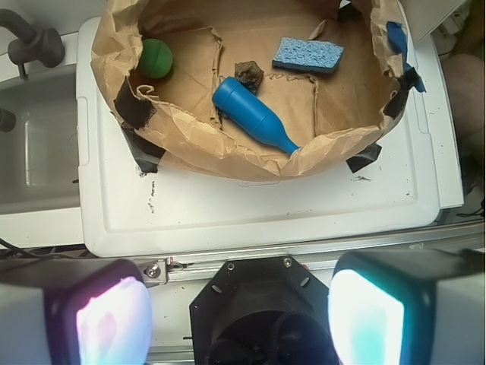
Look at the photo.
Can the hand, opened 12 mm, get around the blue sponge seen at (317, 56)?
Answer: Nope.
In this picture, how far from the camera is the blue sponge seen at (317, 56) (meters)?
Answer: Roughly 0.252 m.
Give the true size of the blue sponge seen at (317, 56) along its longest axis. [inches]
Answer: Approximately 2.5 in.
